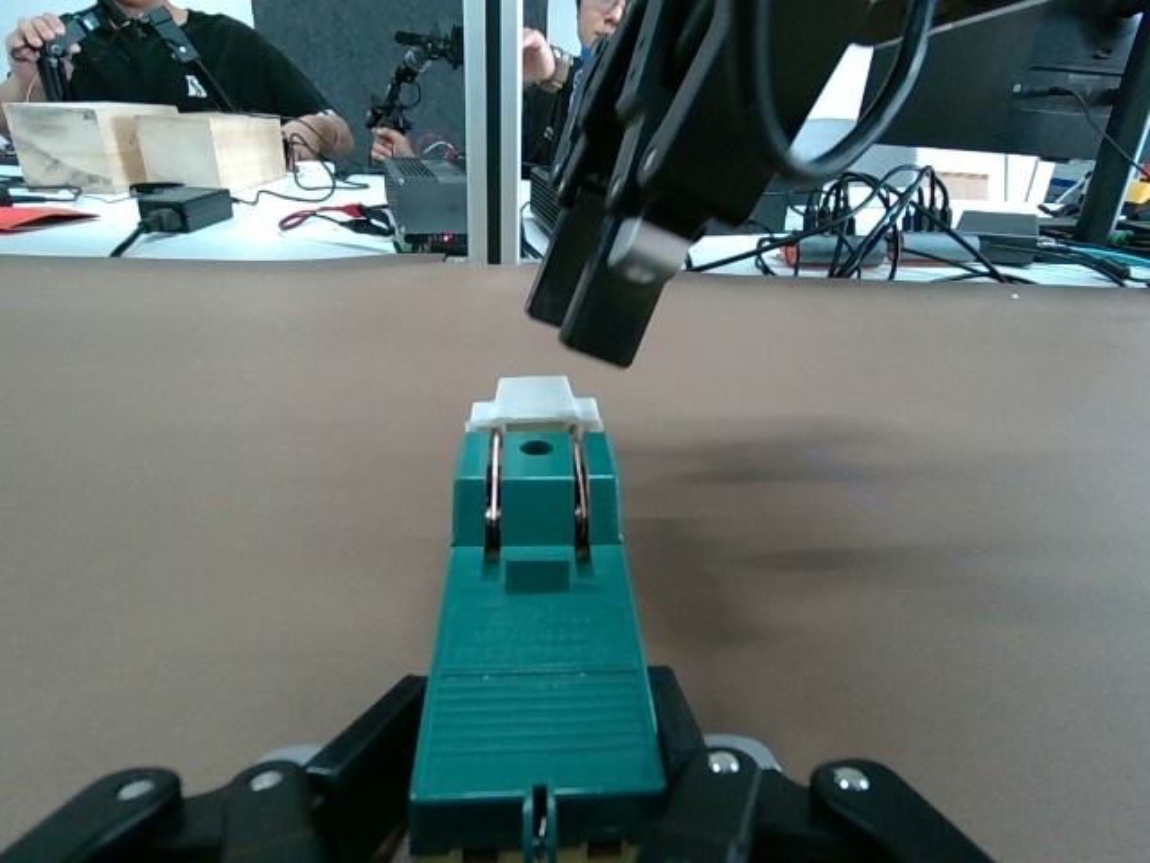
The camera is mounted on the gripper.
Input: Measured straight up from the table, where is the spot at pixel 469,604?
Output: ~3.2 centimeters.
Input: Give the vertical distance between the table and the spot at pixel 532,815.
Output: ~2.9 centimeters.
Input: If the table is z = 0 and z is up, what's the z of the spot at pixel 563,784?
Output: ~3.1 centimeters.
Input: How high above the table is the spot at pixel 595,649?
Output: ~3.2 centimeters.
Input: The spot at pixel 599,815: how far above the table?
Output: ~2.7 centimeters.
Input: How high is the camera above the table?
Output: ~13.1 centimeters.
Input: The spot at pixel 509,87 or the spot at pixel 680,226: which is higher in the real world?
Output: The spot at pixel 509,87.
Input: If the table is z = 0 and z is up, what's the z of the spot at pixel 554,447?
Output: ~4.8 centimeters.
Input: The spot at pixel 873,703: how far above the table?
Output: ~0.0 centimeters.
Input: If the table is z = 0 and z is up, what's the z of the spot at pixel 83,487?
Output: ~0.0 centimeters.
